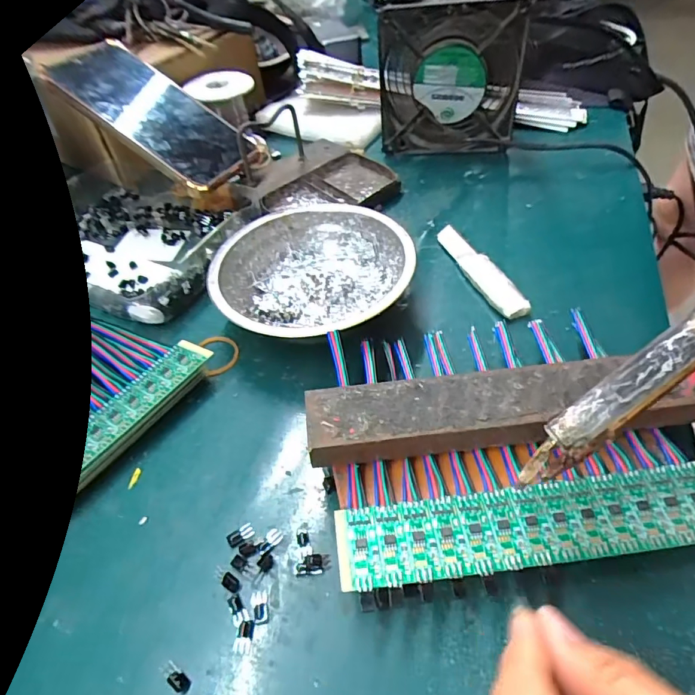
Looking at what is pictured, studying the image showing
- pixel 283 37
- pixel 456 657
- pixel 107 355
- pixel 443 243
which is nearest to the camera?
pixel 456 657

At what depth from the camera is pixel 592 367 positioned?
22.4 cm

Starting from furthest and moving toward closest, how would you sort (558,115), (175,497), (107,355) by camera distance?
(558,115), (107,355), (175,497)

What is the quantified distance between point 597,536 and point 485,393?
0.073 m

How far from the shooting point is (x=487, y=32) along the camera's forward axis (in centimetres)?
39.4

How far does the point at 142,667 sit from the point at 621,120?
22.58 inches

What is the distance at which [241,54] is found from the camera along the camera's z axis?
0.493 m

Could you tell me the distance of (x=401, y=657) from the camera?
0.601ft

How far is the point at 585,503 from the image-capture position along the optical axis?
20.0 centimetres

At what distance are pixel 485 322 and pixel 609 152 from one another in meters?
0.237

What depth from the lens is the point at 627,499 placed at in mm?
200

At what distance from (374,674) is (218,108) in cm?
47.8

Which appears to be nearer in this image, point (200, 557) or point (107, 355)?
point (200, 557)

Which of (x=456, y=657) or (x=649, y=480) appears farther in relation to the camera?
(x=649, y=480)

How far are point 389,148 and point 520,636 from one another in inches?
16.81

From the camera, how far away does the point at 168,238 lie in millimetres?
393

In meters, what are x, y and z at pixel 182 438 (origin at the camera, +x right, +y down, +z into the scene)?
(-0.092, 0.051, 0.261)

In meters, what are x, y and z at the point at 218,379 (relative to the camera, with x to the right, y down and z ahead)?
(-0.080, 0.020, 0.289)

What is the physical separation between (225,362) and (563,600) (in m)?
0.219

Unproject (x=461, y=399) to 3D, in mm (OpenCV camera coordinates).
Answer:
(52, 24, 214)

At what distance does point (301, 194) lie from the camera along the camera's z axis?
40.5cm

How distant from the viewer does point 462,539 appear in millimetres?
194

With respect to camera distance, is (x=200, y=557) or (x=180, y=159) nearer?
(x=200, y=557)
